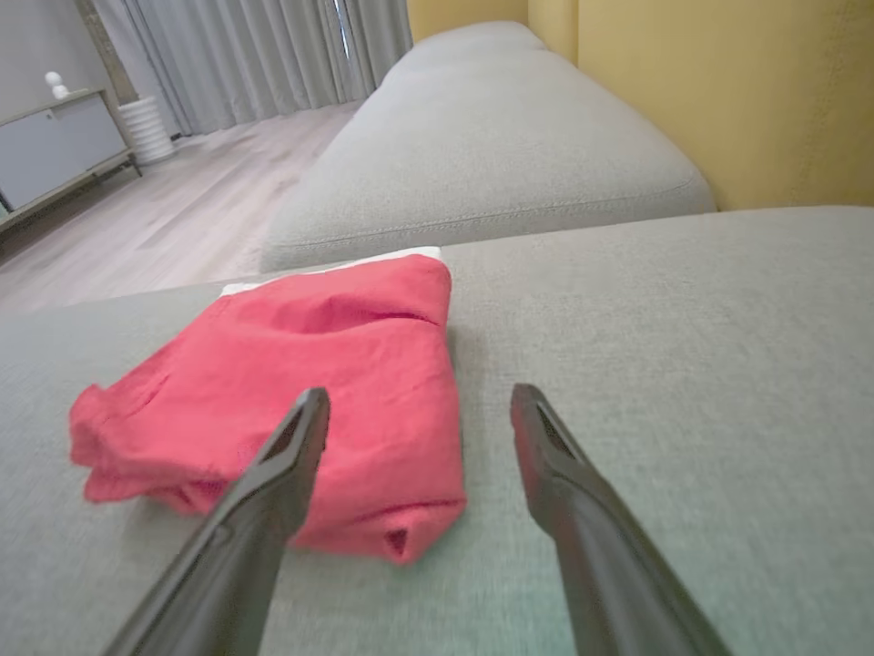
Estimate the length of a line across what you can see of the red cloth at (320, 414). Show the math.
Physical span ≈ 15.6 cm
Edge pixels: (71, 432), (458, 405)
Apparent span = √((458 - 71)² + (432 - 405)²) = 388 px
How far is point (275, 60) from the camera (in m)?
3.12
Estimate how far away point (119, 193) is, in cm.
241.5
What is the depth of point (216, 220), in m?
1.74
